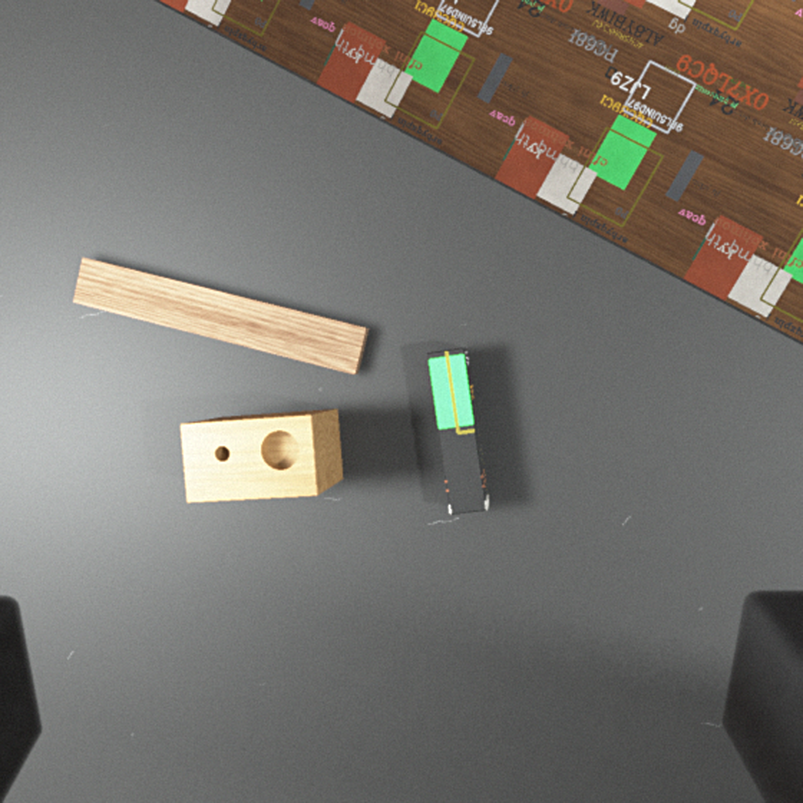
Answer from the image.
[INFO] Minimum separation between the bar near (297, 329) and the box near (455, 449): 1.5 in
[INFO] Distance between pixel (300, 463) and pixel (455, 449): 3.4 in
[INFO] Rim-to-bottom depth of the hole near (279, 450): 0.4 in
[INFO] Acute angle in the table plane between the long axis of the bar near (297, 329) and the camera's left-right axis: 14 degrees
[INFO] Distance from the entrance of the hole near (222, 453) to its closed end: 0.6 in
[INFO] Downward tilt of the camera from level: 81 degrees
